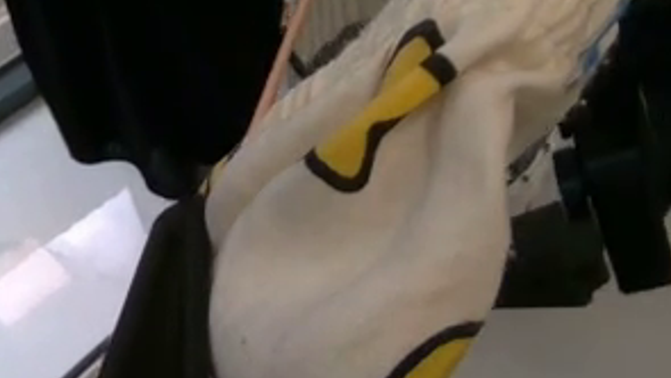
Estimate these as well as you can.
Q1. Estimate the camera's range to the point at (3, 167).
[a] 1.4 meters [b] 0.7 meters
A1. [a] 1.4 meters

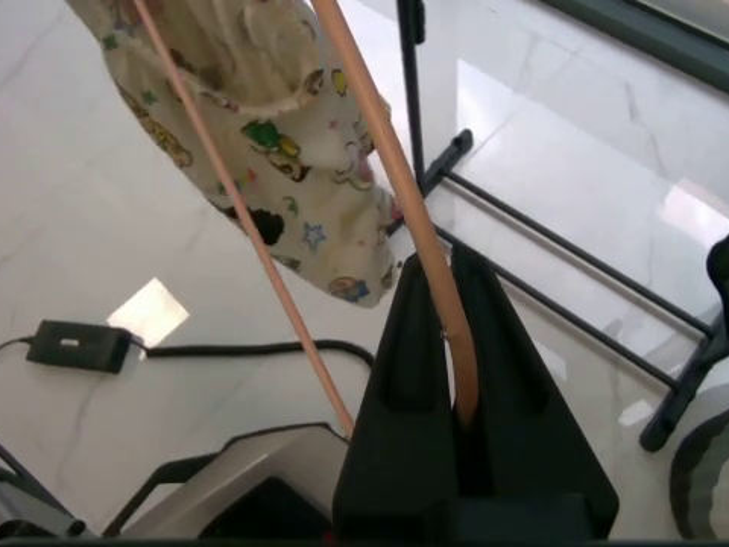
Q2. Estimate the camera's range to the point at (415, 139).
[a] 1.1 meters [b] 1.5 meters
A2. [a] 1.1 meters

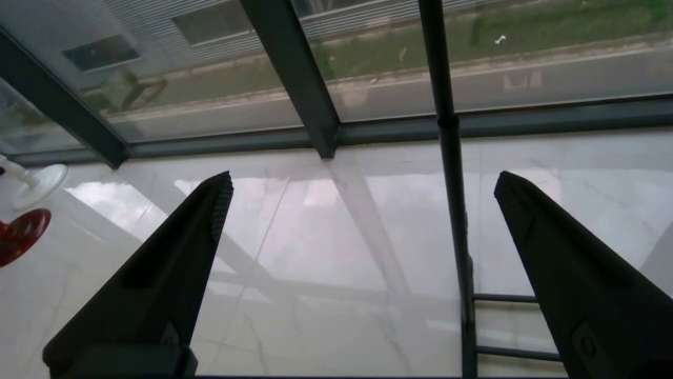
Q3. Estimate the camera's range to the point at (475, 130).
[a] 0.7 meters [b] 0.4 meters [c] 1.3 meters
A3. [c] 1.3 meters

